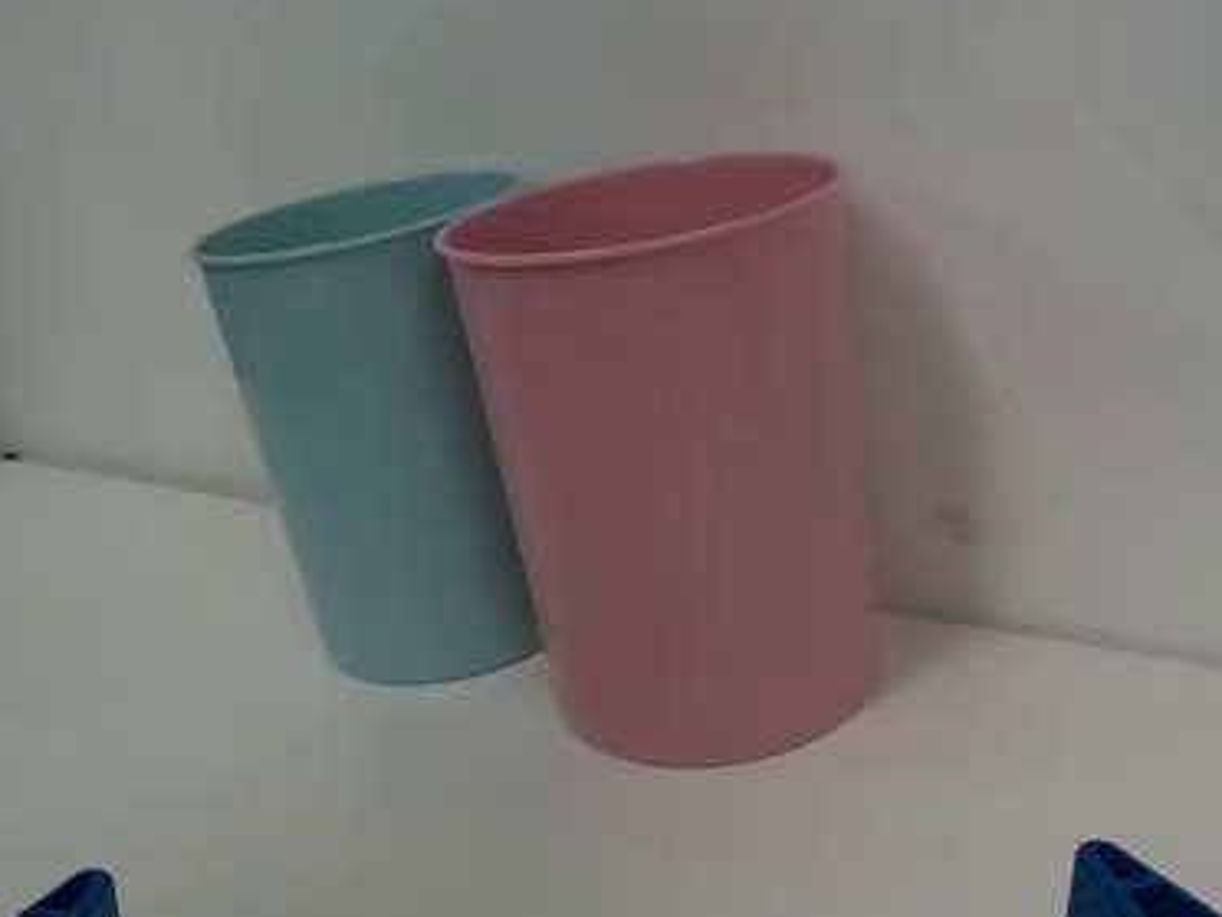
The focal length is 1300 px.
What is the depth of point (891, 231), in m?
0.55
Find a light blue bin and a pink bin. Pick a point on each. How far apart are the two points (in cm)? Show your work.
Light blue bin: at (372, 428), depth ~ 58.1 cm
Pink bin: at (678, 458), depth ~ 47.6 cm
Gap in the image plane ~ 13.1 cm
Depth gap = 58.1 - 47.6 = 10.5 cm
Total distance = sqrt(gap in the image plane**2 + depth gap**2) = sqrt(13.1**2 + 10.5**2) = 16.8 cm
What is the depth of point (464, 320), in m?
0.51
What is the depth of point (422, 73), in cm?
66.3
